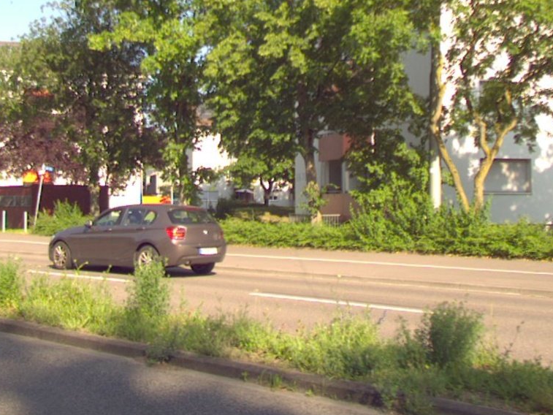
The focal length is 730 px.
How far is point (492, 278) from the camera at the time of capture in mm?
13992

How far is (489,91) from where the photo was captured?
22.2 metres

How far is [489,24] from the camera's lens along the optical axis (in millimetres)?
17412

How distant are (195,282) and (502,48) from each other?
12689 mm

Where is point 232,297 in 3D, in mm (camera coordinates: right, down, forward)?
(-698, 1360, 11391)

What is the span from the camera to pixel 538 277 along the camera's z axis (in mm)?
14238

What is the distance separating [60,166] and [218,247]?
3887 centimetres

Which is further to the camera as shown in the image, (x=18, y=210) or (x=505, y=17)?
(x=18, y=210)

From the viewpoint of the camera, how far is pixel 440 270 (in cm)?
1561

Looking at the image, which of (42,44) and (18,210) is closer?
(42,44)

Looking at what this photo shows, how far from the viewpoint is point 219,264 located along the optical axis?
42.9 feet

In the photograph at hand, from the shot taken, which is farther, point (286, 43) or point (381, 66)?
point (286, 43)

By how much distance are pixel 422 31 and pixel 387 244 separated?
17.3 feet

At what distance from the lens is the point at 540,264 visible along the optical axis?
1653 centimetres

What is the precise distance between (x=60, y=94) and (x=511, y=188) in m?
17.4

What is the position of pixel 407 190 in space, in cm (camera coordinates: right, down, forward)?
(370, -49, 2131)

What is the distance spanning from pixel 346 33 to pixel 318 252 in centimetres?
592

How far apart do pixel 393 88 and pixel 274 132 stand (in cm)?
365

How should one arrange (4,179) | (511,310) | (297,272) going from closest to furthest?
1. (511,310)
2. (297,272)
3. (4,179)

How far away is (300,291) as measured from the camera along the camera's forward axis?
12330 millimetres

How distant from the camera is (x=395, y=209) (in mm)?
21953

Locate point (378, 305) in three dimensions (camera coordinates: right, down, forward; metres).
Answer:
(1.43, 1.35, 10.73)

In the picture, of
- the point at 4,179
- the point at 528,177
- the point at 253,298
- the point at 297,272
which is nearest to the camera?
the point at 253,298
